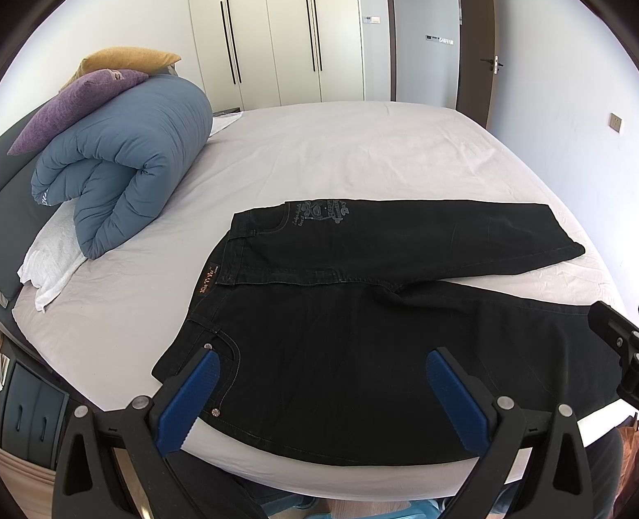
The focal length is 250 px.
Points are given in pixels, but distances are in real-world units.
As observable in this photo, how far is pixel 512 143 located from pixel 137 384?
97.86 inches

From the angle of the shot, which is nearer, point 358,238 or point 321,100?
point 358,238

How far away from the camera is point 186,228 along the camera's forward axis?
554 millimetres

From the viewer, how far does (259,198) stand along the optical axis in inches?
23.24

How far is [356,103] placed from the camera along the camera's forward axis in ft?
4.26

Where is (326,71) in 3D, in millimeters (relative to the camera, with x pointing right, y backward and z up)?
(65, -1862, 1743)

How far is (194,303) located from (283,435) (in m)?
0.23

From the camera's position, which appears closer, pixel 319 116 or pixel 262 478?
pixel 262 478

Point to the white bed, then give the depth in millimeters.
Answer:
(342, 155), 710 millimeters

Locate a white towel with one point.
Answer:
[51, 254]

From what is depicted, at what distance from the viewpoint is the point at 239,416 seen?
0.24 metres

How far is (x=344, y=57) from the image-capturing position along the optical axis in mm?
1742

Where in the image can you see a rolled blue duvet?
(125, 164)

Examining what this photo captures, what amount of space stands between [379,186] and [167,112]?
0.66m

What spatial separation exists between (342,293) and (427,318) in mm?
124

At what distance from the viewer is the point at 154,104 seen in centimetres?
53.6

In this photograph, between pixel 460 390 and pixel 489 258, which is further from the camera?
pixel 489 258

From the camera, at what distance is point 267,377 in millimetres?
272

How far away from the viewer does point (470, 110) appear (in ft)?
6.22

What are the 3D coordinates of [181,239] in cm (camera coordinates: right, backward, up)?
(-32.3, -52.7, 5.0)
